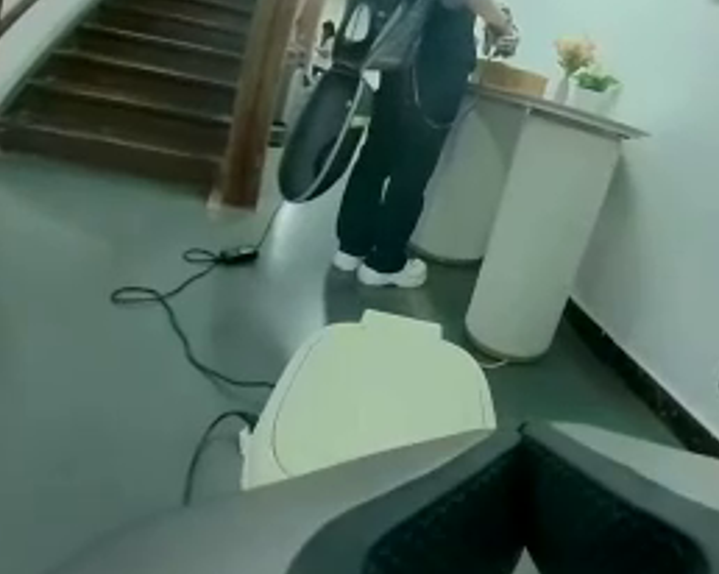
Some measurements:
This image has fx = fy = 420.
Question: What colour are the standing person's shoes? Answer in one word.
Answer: White

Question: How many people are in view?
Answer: There is one person in view.

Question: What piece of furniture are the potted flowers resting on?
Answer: The flowers are on the counter by the wall.

Question: Pixel (327,93) — depth in m?
Answer: Roughly 1.39 m.

Question: Check which of pixel (369,40) and pixel (661,321) is farther from the camera.
Answer: Pixel (369,40).

